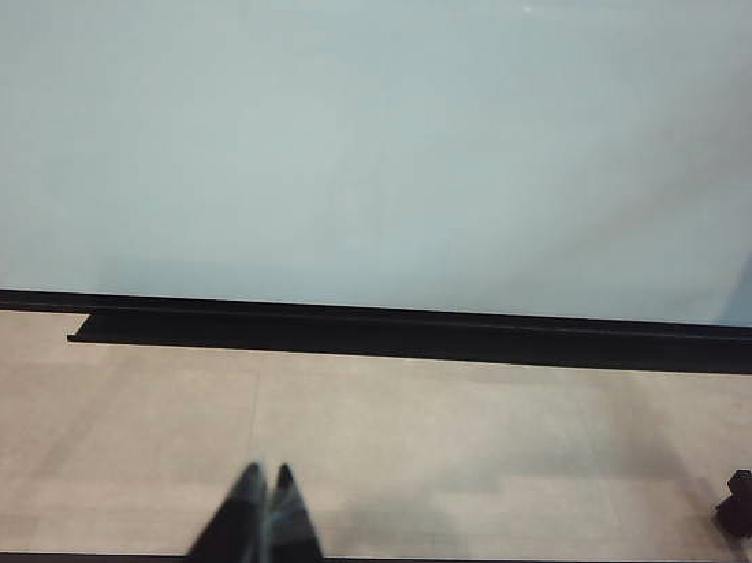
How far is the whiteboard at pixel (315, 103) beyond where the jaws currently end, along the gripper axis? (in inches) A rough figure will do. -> roughly 10 inches
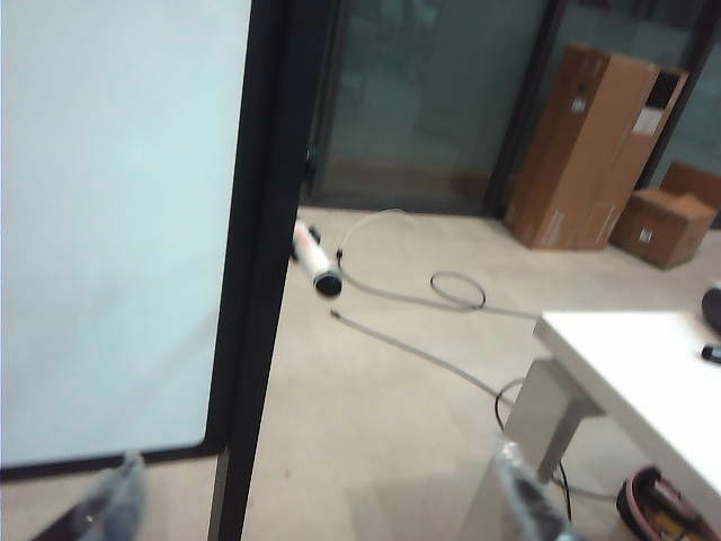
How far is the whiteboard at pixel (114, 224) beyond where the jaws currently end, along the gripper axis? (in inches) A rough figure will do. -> roughly 7 inches
